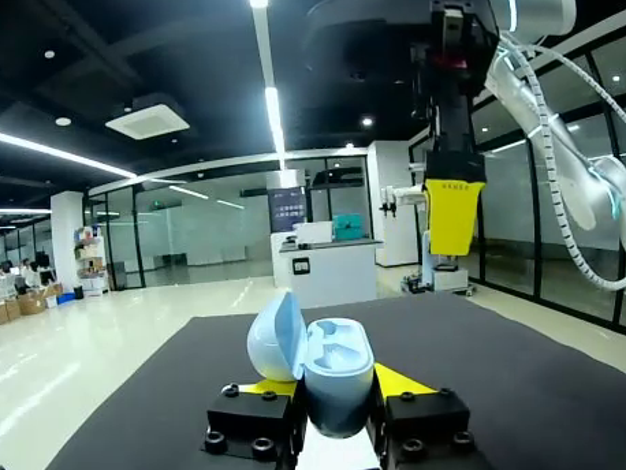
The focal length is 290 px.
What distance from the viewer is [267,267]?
15.404 feet

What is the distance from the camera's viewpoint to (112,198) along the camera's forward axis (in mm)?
4785

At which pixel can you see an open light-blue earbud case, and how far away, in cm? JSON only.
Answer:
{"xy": [331, 366], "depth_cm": 9.1}

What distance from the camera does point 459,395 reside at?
254mm

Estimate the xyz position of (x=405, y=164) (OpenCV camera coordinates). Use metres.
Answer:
(1.491, -1.184, 4.489)

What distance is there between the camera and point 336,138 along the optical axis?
4585mm

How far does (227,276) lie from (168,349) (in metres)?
4.33

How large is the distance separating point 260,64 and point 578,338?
11.998 feet

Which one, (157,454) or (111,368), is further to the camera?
(111,368)

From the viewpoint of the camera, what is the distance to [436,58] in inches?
4.23

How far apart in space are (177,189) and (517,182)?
5253 mm

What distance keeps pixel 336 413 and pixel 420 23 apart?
16.9 cm

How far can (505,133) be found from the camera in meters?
2.68

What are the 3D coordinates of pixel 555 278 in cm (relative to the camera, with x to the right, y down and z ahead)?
(232.3, 37.0, 202.8)

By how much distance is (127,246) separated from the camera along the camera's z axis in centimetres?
473.1

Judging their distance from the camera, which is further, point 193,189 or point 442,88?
point 193,189

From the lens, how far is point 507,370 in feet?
0.90

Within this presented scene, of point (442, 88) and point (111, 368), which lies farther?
point (111, 368)
